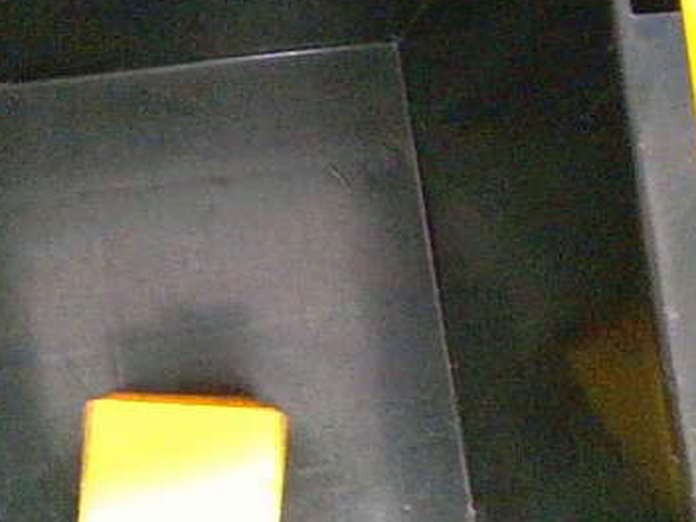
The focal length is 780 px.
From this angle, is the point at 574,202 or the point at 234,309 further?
the point at 234,309

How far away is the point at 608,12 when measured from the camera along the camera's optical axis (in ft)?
0.332

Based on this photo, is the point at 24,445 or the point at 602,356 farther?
the point at 24,445

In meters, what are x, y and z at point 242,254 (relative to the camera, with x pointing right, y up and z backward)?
(-0.022, 0.001, -0.162)

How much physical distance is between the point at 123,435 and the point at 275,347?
0.147ft

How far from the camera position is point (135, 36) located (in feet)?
0.478

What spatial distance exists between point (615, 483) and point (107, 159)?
112 millimetres

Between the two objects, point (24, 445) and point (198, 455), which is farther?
point (24, 445)

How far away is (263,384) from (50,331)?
0.045 meters

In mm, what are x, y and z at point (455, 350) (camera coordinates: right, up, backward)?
(22, -19, -165)

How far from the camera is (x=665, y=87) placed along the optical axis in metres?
0.100

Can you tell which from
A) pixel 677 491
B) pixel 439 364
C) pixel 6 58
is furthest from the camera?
pixel 439 364

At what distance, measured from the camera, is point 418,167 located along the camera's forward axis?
0.561 ft

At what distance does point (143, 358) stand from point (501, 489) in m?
0.076

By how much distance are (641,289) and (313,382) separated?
3.09 inches

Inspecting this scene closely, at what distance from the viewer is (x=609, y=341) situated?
109 millimetres

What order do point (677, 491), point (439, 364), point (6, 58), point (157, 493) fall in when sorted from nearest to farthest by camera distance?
1. point (677, 491)
2. point (157, 493)
3. point (6, 58)
4. point (439, 364)

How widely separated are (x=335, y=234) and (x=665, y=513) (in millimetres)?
87

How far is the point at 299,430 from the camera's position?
0.160 metres

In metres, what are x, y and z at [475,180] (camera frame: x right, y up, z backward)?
(0.023, 0.014, -0.145)

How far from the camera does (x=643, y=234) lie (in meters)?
0.099

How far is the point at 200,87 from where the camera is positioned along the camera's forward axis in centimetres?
16.3

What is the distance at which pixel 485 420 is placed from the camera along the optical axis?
15.5 centimetres
